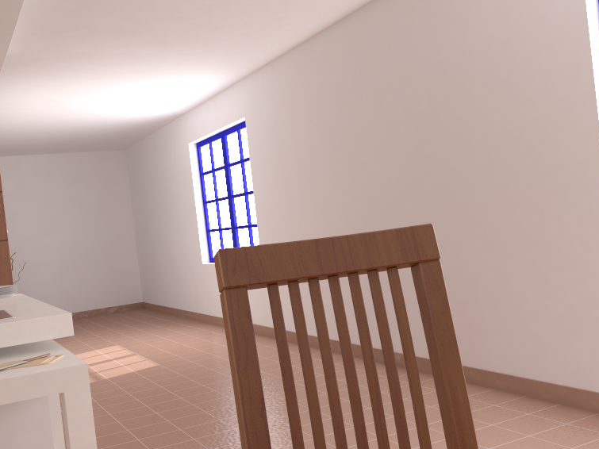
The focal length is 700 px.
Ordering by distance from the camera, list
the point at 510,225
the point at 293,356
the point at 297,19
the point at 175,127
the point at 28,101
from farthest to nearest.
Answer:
the point at 175,127, the point at 28,101, the point at 293,356, the point at 297,19, the point at 510,225

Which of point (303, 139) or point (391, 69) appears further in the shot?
point (303, 139)

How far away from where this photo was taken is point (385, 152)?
4792mm

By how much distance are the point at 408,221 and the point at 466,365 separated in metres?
0.99

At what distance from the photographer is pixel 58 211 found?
10473mm

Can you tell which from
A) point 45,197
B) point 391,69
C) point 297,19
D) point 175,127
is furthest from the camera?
point 45,197

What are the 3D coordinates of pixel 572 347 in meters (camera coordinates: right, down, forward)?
(1.37, 0.61, 3.53)

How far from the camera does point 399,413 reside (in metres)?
1.00

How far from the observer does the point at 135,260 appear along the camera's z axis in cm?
1096

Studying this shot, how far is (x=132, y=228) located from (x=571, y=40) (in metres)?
8.61

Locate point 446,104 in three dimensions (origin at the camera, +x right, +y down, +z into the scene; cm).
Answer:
(87, -71, 419)

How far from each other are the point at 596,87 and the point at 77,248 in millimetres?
8754

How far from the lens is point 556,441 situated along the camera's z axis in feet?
10.1

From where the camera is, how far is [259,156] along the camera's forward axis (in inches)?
259

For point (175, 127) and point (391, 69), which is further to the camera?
point (175, 127)

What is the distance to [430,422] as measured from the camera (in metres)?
3.56

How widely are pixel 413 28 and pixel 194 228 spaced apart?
4677 millimetres

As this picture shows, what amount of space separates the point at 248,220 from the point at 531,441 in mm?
4495

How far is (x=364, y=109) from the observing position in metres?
4.96

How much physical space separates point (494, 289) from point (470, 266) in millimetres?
229

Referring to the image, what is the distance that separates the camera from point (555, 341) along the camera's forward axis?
3626 mm

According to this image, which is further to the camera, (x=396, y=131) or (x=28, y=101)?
(x=28, y=101)

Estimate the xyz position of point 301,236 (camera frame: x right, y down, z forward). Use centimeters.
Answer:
(2, 11, 600)
